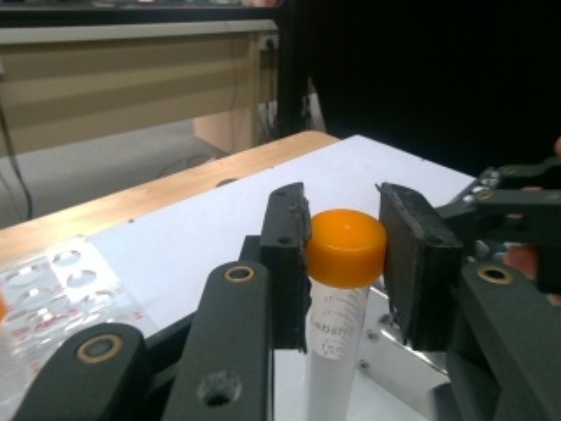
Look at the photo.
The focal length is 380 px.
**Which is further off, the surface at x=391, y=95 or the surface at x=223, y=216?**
The surface at x=391, y=95 lies farther out.

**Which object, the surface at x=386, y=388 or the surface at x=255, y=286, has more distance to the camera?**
The surface at x=386, y=388 is the more distant one.

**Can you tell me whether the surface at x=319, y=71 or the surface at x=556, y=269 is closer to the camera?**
That's the surface at x=556, y=269.

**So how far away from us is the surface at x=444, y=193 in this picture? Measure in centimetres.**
48 centimeters or so.

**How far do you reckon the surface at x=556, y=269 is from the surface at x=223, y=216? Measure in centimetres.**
I get 32 centimeters.

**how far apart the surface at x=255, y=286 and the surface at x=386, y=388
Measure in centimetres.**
I'd say 22 centimeters.

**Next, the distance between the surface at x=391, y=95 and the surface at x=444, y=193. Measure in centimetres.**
Best guess: 86 centimeters.

